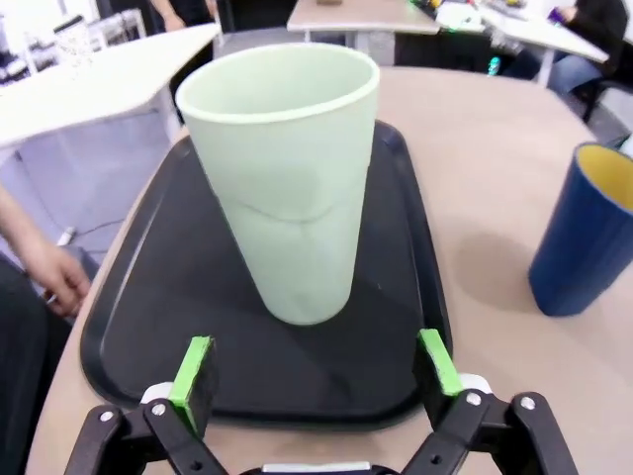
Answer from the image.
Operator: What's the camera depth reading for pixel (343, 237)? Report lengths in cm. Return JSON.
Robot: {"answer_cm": 18.1}
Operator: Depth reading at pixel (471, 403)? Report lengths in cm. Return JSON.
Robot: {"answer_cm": 8.9}
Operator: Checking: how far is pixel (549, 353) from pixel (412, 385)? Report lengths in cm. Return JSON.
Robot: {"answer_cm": 10.6}
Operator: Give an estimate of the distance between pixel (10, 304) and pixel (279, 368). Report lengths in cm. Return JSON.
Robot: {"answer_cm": 24.9}
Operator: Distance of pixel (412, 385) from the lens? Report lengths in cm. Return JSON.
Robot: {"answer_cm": 20.4}
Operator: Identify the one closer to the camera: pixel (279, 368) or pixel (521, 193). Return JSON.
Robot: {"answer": "pixel (279, 368)"}
